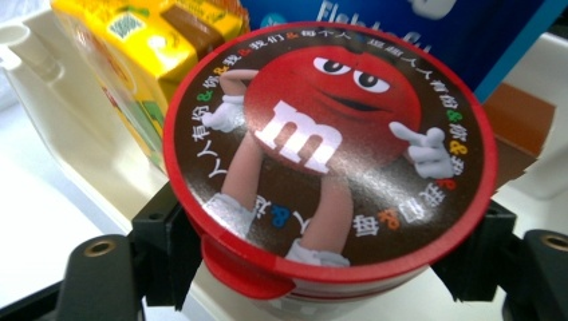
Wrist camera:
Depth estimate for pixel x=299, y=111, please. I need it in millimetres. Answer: 70 mm.
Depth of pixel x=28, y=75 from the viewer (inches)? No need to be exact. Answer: 5 in.
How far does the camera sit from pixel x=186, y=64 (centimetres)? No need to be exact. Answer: 10 cm.
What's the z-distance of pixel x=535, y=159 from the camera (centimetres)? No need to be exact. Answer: 14 cm.
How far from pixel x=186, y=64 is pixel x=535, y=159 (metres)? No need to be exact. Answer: 0.17 m.
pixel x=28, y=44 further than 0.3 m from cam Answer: Nope.
